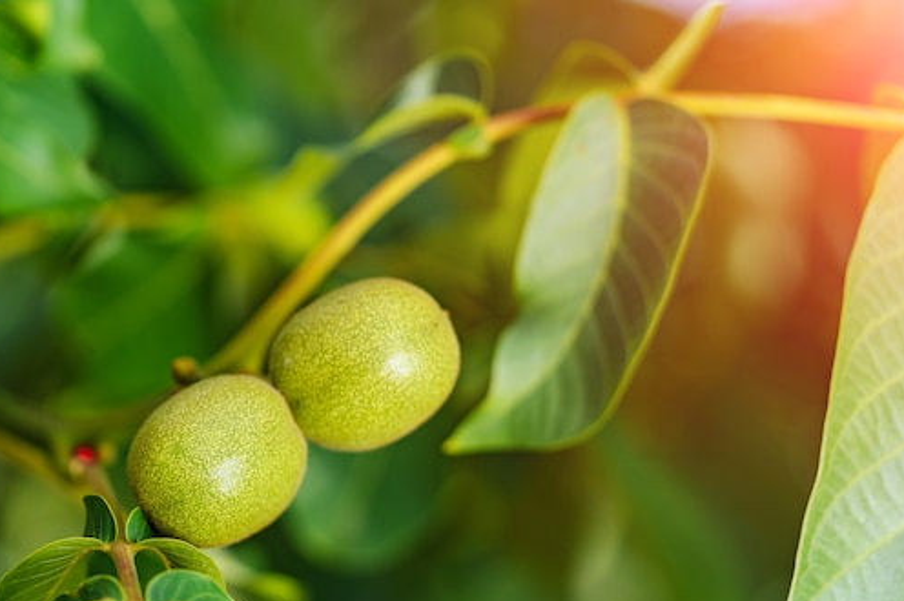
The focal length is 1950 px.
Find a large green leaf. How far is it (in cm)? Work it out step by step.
Pixel: (593, 274)
Opposite edges: (520, 445), (658, 102)
Apparent span = sqrt((658 - 520)**2 + (445 - 102)**2) = 370 px
Actual span ~ 9.0 cm
Distance from the camera = focal length * actual span / apparent span = 1950 * 9.0 / 370 = 47.4 cm
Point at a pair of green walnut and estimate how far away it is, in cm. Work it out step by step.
Pixel: (305, 397)
Opposite edges: (141, 507), (443, 314)
Apparent span = sqrt((443 - 141)**2 + (507 - 314)**2) = 358 px
Actual span ~ 7.9 cm
Distance from the camera = focal length * actual span / apparent span = 1950 * 7.9 / 358 = 43.0 cm
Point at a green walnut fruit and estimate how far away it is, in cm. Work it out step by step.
Pixel: (365, 363)
Opposite edges: (287, 397), (451, 325)
Apparent span = sqrt((451 - 287)**2 + (397 - 325)**2) = 179 px
Actual span ~ 4.0 cm
Distance from the camera = focal length * actual span / apparent span = 1950 * 4.0 / 179 = 43.6 cm
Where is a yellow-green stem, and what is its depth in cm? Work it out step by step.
Pixel: (350, 237)
Opposite edges: (205, 368), (565, 106)
Apparent span = sqrt((565 - 205)**2 + (368 - 106)**2) = 445 px
Actual span ~ 11.3 cm
Distance from the camera = focal length * actual span / apparent span = 1950 * 11.3 / 445 = 49.5 cm
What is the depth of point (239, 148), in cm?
65.6
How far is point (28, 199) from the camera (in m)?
0.513
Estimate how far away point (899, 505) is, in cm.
41.4
